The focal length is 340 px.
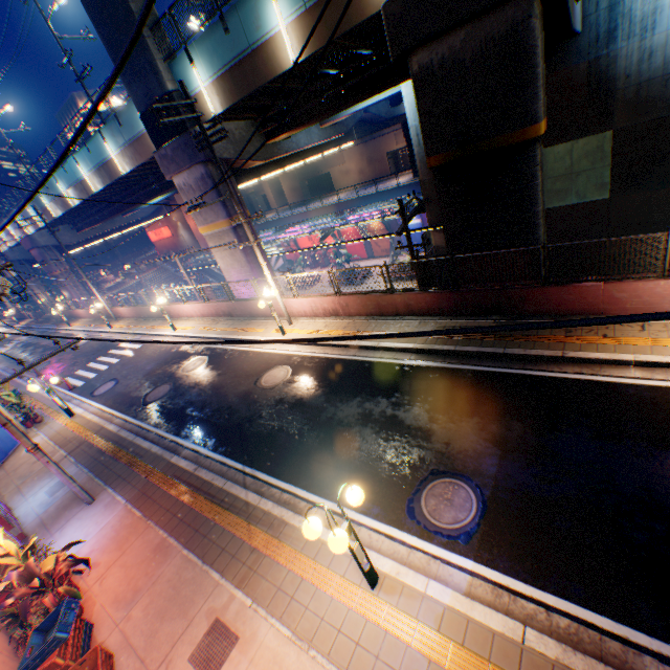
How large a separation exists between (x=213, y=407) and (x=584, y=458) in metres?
11.2

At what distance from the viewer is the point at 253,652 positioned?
5.41 m

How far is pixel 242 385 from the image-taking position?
1320 centimetres

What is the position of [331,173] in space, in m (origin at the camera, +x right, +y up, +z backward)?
(-0.65, 28.68, -59.41)

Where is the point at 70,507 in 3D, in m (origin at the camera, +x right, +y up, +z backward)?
(-7.92, -5.16, -10.03)

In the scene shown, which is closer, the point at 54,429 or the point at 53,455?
the point at 53,455

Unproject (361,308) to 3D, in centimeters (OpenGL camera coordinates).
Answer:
(112, 112, -1405)

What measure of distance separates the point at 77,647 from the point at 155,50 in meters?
20.2

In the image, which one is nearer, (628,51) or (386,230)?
(628,51)

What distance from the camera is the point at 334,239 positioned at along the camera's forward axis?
130ft

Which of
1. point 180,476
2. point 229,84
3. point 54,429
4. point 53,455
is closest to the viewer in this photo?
point 180,476

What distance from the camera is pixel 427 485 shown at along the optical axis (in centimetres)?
710

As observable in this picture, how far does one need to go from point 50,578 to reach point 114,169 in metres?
23.1

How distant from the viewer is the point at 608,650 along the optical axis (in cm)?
433

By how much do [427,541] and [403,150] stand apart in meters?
56.0

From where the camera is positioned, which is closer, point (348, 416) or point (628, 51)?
point (348, 416)

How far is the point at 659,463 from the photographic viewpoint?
6.00 meters

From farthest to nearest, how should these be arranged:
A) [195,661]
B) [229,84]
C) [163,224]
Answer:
[163,224]
[229,84]
[195,661]

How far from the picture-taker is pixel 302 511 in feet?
24.7

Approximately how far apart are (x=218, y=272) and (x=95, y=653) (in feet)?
160

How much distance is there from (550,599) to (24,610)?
8714 millimetres

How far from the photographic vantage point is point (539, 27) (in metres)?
8.51

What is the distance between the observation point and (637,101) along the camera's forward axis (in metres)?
14.3
